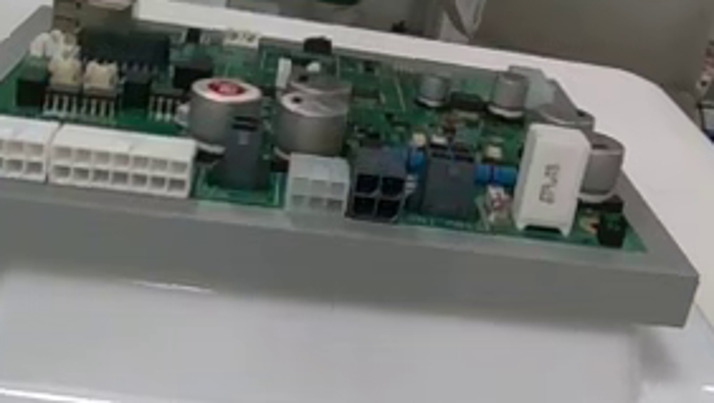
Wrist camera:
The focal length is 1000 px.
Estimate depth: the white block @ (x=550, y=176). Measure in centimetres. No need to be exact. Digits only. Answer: 25
